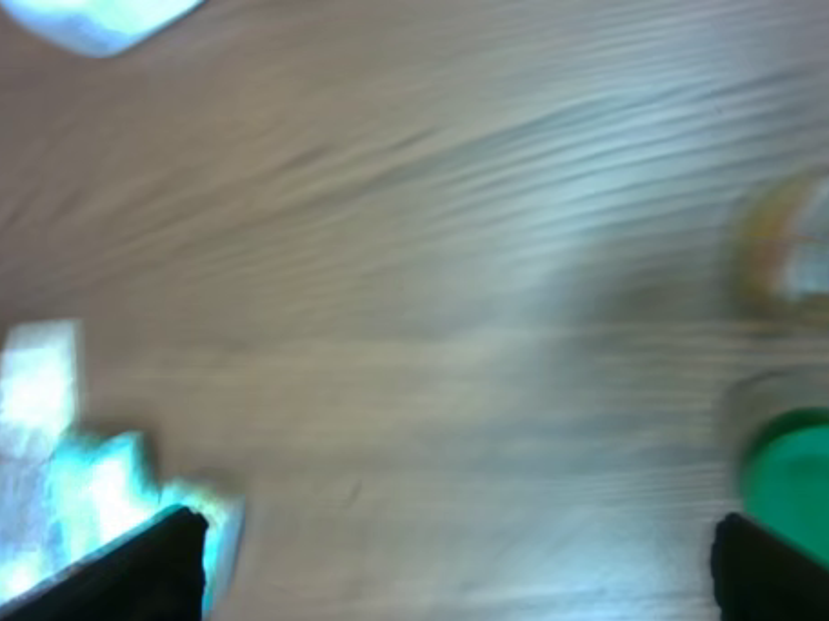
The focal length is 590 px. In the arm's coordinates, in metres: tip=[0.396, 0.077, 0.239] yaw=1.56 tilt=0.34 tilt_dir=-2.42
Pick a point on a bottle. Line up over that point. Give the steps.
Bottle: at (97, 28)
Where the gripper would land: (576, 310)
Offset right in the picture ~ -0.302 m
Offset up in the picture ~ 0.168 m
Picture right, in the arm's axes = (cos(yaw), sin(yaw)) = (cos(1.56), sin(1.56)) = (0.011, 1.000)
Picture up, in the arm's axes = (-sin(yaw), cos(yaw)) = (-1.000, 0.011)
Move = offset right * picture right + offset up * picture up = -0.302 * (0.011, 1.000) + 0.168 * (-1.000, 0.011) = (-0.171, -0.300) m
Goal = tip + move = (0.396, 0.077) + (-0.171, -0.300) = (0.225, -0.223) m
Distance to move = sqrt((-0.171)**2 + (-0.300)**2) = 0.345 m
Lined up already (within 0.02 m)? 0.345 >= 0.02, so no
